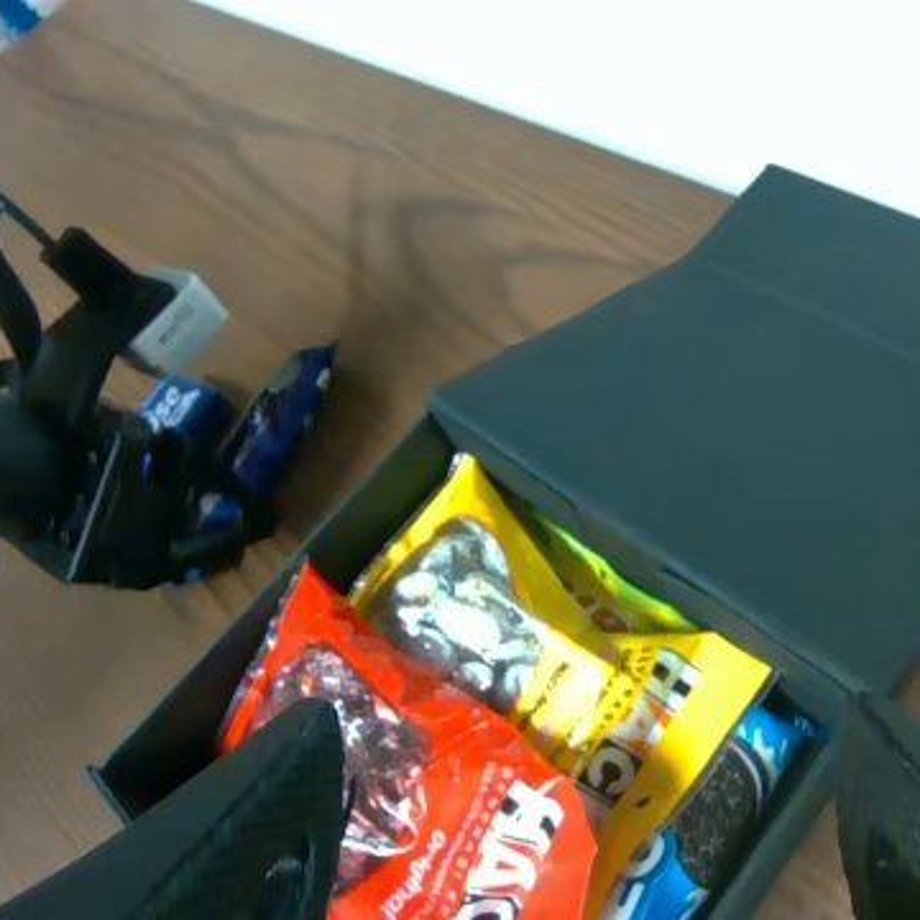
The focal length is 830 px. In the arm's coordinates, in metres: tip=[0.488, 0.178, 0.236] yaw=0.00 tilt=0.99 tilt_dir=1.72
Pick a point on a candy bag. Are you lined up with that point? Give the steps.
Candy bag: pixel (468, 844)
Going straight down, the gripper lands at: (726, 888)
Error right in the image ≈ -0.074 m
Error up in the image ≈ 0.011 m
Image right, in the arm's axes = (cos(yaw), sin(yaw)) = (cos(0.00), sin(0.00)) = (1.000, 0.000)
Image up, in the arm's axes = (-sin(yaw), cos(yaw)) = (0.000, 1.000)
Move = error right × image right + error up × image up = -0.074 × (1.000, 0.000) + 0.011 × (0.000, 1.000) = (-0.074, 0.011) m
Goal = tip + move = (0.488, 0.178) + (-0.074, 0.011) = (0.414, 0.189) m
Distance to move = √((-0.074)² + 0.011²) = 0.075 m
Lined up (within 0.02 m)? 0.075 ≥ 0.02, so no
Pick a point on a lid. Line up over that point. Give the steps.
Lid: pixel (798, 412)
Going straight down, the gripper lands at: (726, 888)
Error right in the image ≈ 0.045 m
Error up in the image ≈ 0.175 m
Image right, in the arm's axes = (cos(yaw), sin(yaw)) = (cos(0.00), sin(0.00)) = (1.000, 0.000)
Image up, in the arm's axes = (-sin(yaw), cos(yaw)) = (0.000, 1.000)
Move = error right × image right + error up × image up = 0.045 × (1.000, 0.000) + 0.175 × (0.000, 1.000) = (0.045, 0.175) m
Goal = tip + move = (0.488, 0.178) + (0.045, 0.175) = (0.533, 0.353) m
Distance to move = √(0.045² + 0.175²) = 0.181 m
Lined up before moving (within 0.02 m)? 0.181 ≥ 0.02, so no
